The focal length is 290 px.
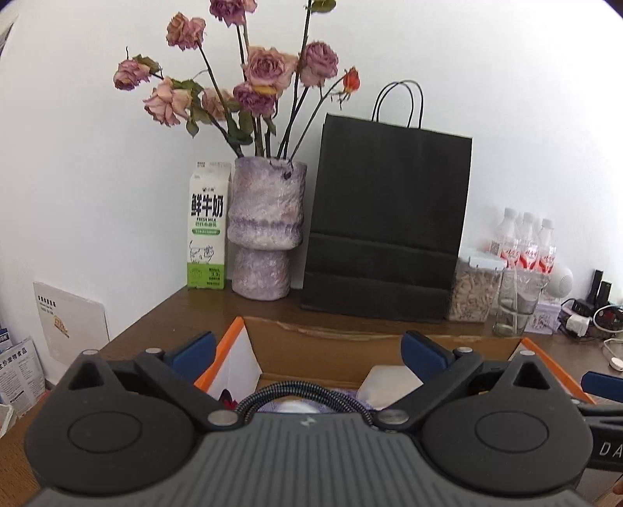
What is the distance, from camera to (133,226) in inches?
24.27

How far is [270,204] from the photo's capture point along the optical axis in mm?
452

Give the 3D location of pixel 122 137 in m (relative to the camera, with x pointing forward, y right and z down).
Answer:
(0.566, -0.465, -0.308)

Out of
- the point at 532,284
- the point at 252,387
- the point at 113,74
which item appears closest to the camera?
the point at 252,387

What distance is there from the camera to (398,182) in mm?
443

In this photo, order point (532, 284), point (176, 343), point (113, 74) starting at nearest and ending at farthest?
point (176, 343) → point (532, 284) → point (113, 74)

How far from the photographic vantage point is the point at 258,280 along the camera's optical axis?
0.497 meters

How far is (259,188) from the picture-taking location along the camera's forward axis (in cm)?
44.6

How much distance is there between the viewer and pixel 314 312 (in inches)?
19.08

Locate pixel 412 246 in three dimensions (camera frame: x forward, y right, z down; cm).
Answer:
(45.6, 16.9, -2.3)

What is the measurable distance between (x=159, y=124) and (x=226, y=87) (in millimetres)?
181

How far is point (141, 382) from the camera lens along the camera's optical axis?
0.080m

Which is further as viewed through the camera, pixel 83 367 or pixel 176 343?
pixel 176 343

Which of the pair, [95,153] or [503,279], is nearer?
[503,279]

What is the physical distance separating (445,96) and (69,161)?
3.244 feet

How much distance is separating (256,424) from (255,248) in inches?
16.68

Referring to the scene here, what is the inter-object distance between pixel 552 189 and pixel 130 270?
1069 millimetres

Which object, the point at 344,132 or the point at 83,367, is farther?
the point at 344,132

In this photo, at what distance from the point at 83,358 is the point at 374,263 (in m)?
0.437

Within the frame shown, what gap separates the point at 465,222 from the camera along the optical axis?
0.547m

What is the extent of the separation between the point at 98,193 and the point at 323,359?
712 millimetres

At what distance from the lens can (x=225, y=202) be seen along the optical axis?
1.620ft

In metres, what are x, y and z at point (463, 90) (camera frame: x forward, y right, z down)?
(0.480, 0.329, -0.363)
